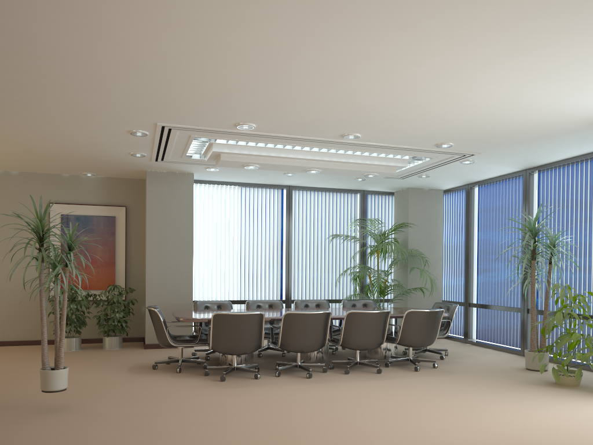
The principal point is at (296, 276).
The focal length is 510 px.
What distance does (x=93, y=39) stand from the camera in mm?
3753

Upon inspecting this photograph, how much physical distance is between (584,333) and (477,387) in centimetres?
249

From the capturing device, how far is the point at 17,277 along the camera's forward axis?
351 inches

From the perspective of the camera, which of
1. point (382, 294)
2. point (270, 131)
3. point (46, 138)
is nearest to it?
point (270, 131)

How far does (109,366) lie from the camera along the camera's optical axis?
712 cm

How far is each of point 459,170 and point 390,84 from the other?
4231mm

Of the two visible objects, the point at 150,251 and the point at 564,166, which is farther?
the point at 150,251

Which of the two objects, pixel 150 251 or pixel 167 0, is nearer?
pixel 167 0

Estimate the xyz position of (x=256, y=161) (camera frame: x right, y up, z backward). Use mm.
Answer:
(-560, 1607, -7108)

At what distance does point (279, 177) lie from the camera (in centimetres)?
924

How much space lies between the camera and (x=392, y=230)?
9.69 m

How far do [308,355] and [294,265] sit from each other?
319 centimetres

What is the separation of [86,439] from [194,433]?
0.84m

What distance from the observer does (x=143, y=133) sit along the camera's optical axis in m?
6.25

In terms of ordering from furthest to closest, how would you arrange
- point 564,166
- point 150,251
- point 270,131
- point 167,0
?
1. point 150,251
2. point 564,166
3. point 270,131
4. point 167,0

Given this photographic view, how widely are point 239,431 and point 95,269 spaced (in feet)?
19.9

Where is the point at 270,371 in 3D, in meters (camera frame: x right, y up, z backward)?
(-0.35, -1.27, -6.86)

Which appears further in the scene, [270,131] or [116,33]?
[270,131]

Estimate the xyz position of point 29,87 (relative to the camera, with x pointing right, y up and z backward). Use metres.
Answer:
(-2.49, 1.76, -4.77)

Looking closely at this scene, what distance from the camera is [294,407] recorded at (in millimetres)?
5095

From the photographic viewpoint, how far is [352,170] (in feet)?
24.9

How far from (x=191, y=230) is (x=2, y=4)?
5.72 meters

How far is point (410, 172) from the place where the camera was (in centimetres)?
858
